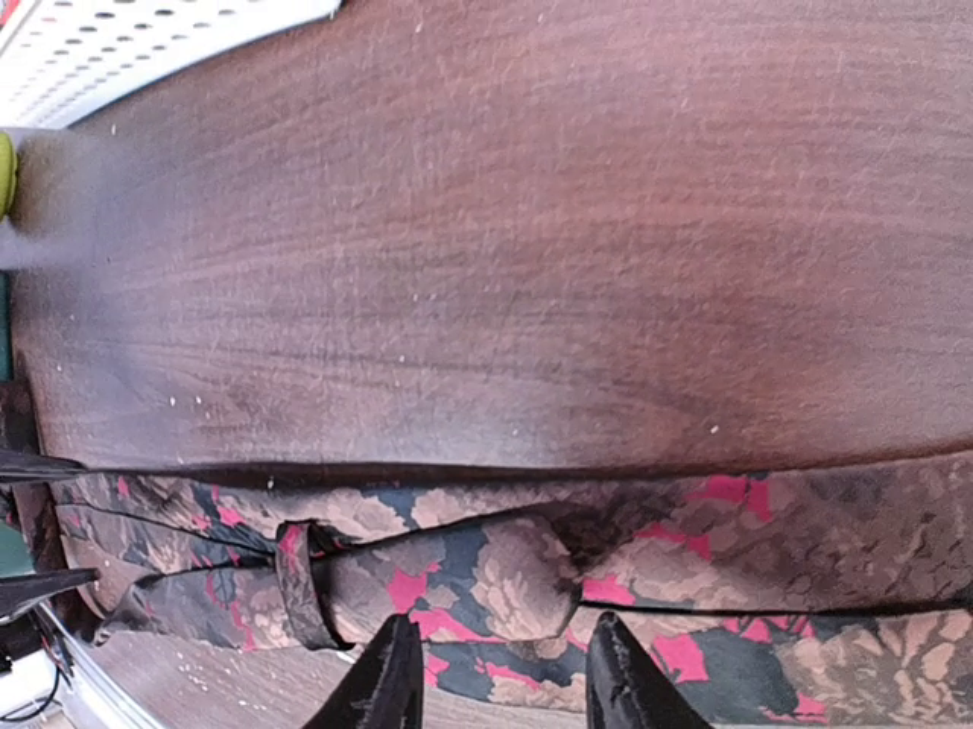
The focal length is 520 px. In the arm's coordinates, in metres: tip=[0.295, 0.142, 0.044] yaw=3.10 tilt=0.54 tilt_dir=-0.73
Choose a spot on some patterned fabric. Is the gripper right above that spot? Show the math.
Patterned fabric: at (795, 596)
Going straight down, the gripper lands at: (534, 598)
Gap right in the image ≈ 0.059 m
Gap up in the image ≈ -0.002 m
Image right, in the arm's axes = (cos(yaw), sin(yaw)) = (cos(3.10), sin(3.10)) = (-0.999, 0.042)
Image up, in the arm's axes = (-sin(yaw), cos(yaw)) = (-0.042, -0.999)
Move = gap right × image right + gap up × image up = 0.059 × (-0.999, 0.042) + (-0.002) × (-0.042, -0.999) = (-0.059, 0.004) m
Target = tip + move = (0.295, 0.142) + (-0.059, 0.004) = (0.236, 0.146) m
Length of the move = √((-0.059)² + 0.004²) = 0.059 m
Lined up (within 0.02 m)? 0.059 ≥ 0.02, so no
